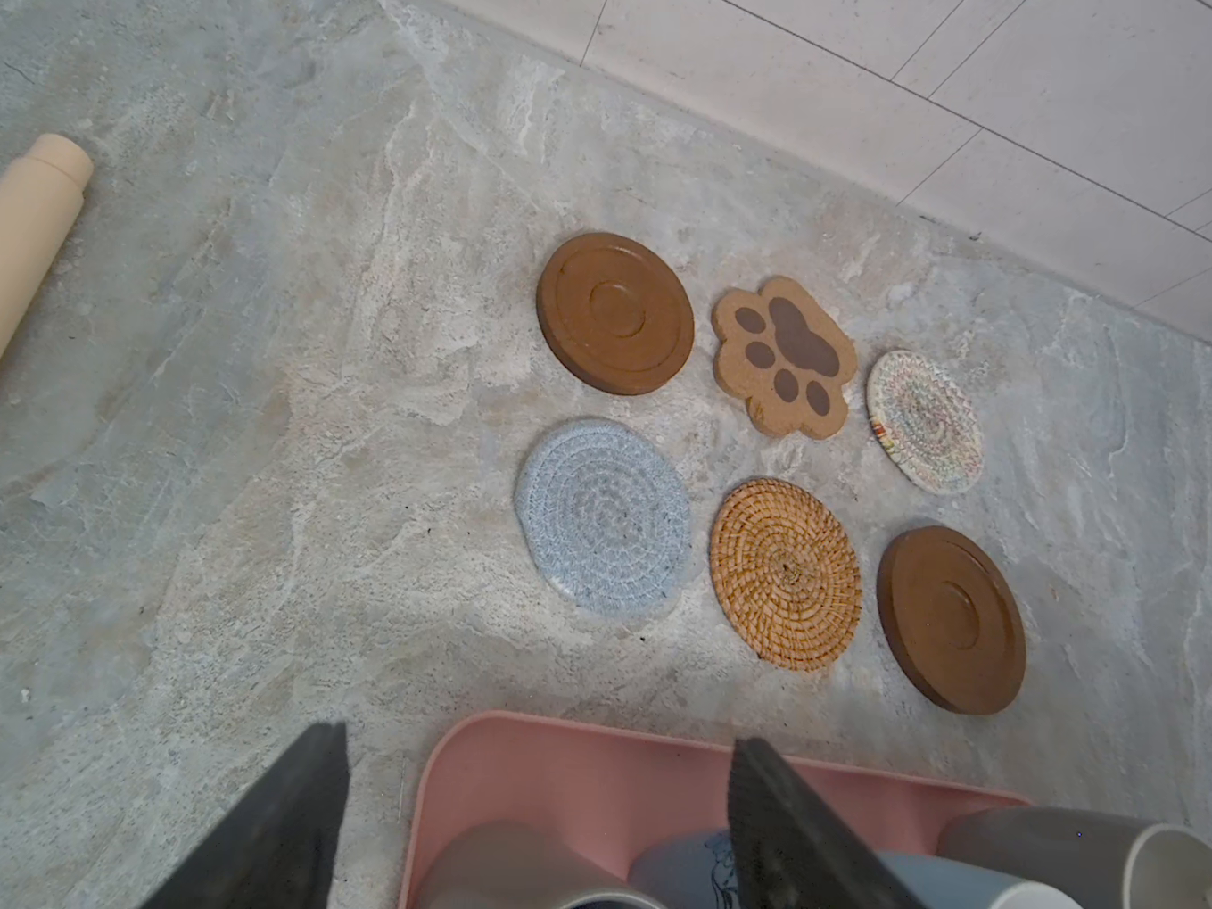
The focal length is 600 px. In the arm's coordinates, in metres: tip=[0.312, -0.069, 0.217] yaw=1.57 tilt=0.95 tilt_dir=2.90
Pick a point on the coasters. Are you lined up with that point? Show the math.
Coasters: pixel (785, 569)
Where the gripper would land if lowered vertically: (385, 734)
Gap right in the image ~ 0.232 m
Gap up in the image ~ 0.080 m
Image right, in the arm's axes = (cos(yaw), sin(yaw)) = (cos(1.57), sin(1.57)) = (0.001, 1.000)
Image up, in the arm's axes = (-sin(yaw), cos(yaw)) = (-1.000, 0.001)
Move = gap right * image right + gap up * image up = 0.232 * (0.001, 1.000) + 0.080 * (-1.000, 0.001) = (-0.080, 0.232) m
Goal = tip + move = (0.312, -0.069) + (-0.080, 0.232) = (0.232, 0.163) m
Distance to move = sqrt((-0.080)**2 + 0.232**2) = 0.245 m
Lined up (within 0.02 m)? 0.245 >= 0.02, so no
